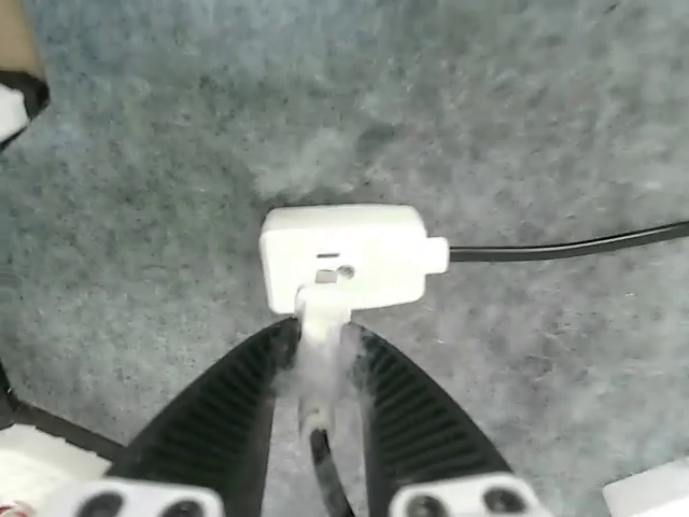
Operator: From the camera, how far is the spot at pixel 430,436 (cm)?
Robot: About 9.0 centimeters.
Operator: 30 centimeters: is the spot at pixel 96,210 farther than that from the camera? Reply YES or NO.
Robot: NO.
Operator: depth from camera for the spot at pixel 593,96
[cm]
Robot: About 13.5 centimeters.
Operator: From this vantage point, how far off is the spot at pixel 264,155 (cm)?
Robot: About 14.9 centimeters.
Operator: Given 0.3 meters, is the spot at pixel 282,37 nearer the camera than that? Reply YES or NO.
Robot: YES.
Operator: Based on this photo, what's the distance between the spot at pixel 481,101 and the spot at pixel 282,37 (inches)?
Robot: About 2.3 inches.
